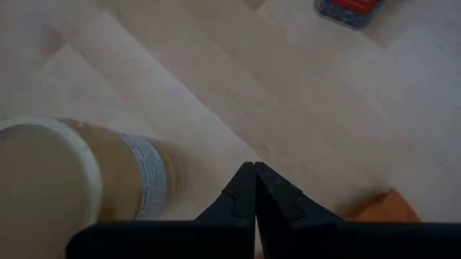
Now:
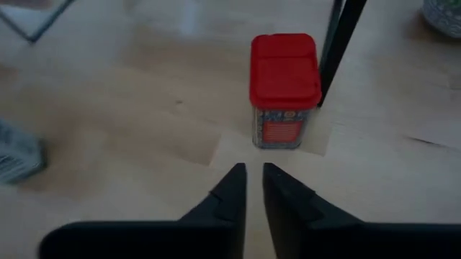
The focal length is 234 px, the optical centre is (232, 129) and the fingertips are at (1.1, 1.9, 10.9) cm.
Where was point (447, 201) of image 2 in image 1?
out of view
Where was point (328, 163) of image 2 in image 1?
[388, 60]
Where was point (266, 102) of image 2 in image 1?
out of view
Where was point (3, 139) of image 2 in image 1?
out of view
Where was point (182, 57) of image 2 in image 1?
out of view
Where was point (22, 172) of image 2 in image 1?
out of view
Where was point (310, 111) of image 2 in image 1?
out of view
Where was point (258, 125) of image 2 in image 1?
out of view
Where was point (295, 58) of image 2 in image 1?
out of view
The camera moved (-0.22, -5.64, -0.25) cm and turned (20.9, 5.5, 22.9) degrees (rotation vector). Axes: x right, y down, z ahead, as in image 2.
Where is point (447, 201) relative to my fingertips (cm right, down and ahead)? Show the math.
Match in image 1: out of view, so can't triangulate
Estimated depth ≈ 18.9 cm
Right of the camera = (x − centre x) × depth / focal length = (447 − 232) × 18.9 / 234 = 17.4 cm
Down from the camera = (y − centre y) × depth / focal length = (201 − 129) × 18.9 / 234 = 5.8 cm
From the fingertips = (right, down, depth) − fingertips = (17.4, 5.8, 18.9) − (1.1, 1.9, 10.9) = (16.3, 3.9, 8.0) cm
Would the fingertips close on that exact spot? no
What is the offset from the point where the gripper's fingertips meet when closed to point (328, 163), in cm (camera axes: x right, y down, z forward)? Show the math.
Match in image 1: (388, 60)
Lens distortion: small
Corrected for the turn = (388, 60) rotated by (-20.9, -5.5, -22.9) degrees = (330, 102)
Parallax in y = 102 − 163 = -61 px
Pixels from centre = 102 − 129 = -27 px
Depth = (focal length × move down − pixels from centre × move ahead) / parallax = (234 × (-5.64) − (-27) × (-0.25)) / (-61) = (-1319.76 − 6.75) / (-61) = -1326.51 / (-61) = 21.7 cm
Right of the camera = (x − centre x) × depth / focal length = (328 − 232) × 21.7 / 234 = 8.9 cm
Down from the camera = (y − centre y) × depth / focal length = (163 − 129) × 21.7 / 234 = 3.2 cm
From the fingertips = (right, down, depth) − fingertips = (8.9, 3.2, 21.7) − (1.1, 1.9, 10.9) = (7.8, 1.3, 10.8) cm
Would the fingertips close on that exact spot? no
